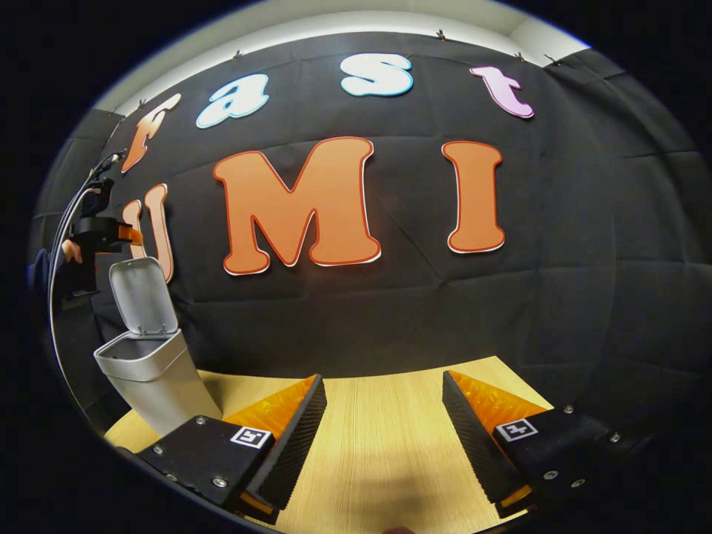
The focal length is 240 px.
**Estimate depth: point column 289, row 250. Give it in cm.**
62.1cm.

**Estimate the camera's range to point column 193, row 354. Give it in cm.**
Around 67.0cm.

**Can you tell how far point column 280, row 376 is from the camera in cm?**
Depth: 70.7cm.

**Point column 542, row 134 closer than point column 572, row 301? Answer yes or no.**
yes

